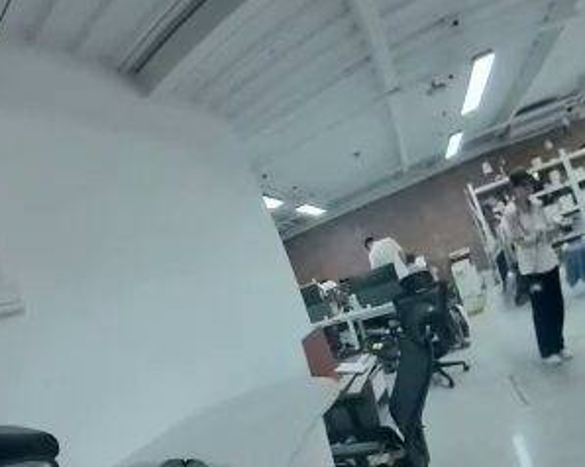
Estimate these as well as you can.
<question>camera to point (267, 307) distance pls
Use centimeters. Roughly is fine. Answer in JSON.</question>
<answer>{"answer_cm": 180}</answer>
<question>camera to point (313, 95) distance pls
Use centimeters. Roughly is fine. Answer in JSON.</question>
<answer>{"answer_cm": 286}</answer>
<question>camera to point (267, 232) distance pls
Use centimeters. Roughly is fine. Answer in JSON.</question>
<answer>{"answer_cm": 226}</answer>
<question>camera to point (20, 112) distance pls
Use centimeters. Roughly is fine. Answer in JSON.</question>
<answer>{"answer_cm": 83}</answer>
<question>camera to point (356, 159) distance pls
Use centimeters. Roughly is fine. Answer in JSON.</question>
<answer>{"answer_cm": 499}</answer>
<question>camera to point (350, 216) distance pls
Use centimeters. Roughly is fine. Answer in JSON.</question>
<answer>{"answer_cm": 620}</answer>
